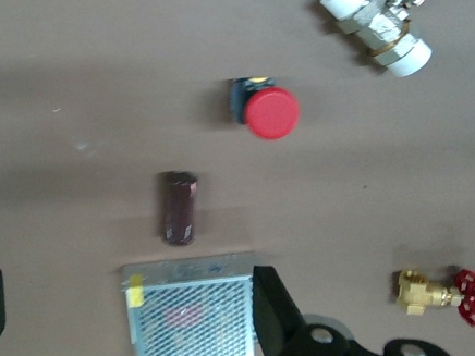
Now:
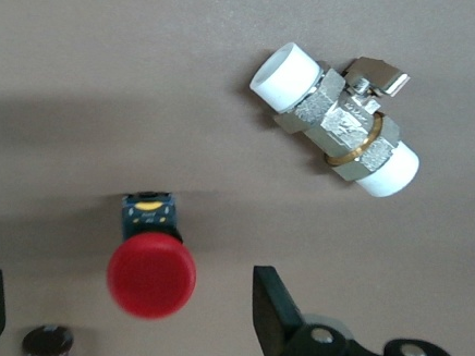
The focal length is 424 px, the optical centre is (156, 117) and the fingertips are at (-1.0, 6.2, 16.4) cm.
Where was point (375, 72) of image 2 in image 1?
out of view
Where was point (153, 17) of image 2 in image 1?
out of view
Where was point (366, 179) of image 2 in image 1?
[395, 63]
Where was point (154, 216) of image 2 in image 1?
[262, 86]
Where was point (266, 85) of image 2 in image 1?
[334, 0]
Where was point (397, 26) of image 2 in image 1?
out of view
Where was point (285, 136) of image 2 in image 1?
[341, 38]
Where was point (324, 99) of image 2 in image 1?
[374, 8]
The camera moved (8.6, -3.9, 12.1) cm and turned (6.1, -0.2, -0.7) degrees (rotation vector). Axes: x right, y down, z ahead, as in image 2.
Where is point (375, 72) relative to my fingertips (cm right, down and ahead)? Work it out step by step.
In image 1: out of view, so can't triangulate
Estimated depth ≈ 21.9 cm
Right of the camera = (x − centre x) × depth / focal length = (375 − 156) × 21.9 / 424 = 11.3 cm
Down from the camera = (y − centre y) × depth / focal length = (72 − 117) × 21.9 / 424 = -2.3 cm
From the fingertips = (right, down, depth) − fingertips = (11.3, -2.3, 21.9) − (-1.0, 6.2, 16.4) = (12.3, -8.5, 5.5) cm
Would closing now pinch that exact spot? no
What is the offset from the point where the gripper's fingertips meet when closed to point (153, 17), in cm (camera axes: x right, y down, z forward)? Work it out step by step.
In image 1: out of view, so can't triangulate
Estimated depth ≈ 24.2 cm
Right of the camera = (x − centre x) × depth / focal length = (153 − 156) × 24.2 / 424 = -0.2 cm
Down from the camera = (y − centre y) × depth / focal length = (17 − 117) × 24.2 / 424 = -5.7 cm
From the fingertips = (right, down, depth) − fingertips = (-0.2, -5.7, 24.2) − (-1.0, 6.2, 16.4) = (0.8, -11.9, 7.8) cm
Would closing now pinch that exact spot? no
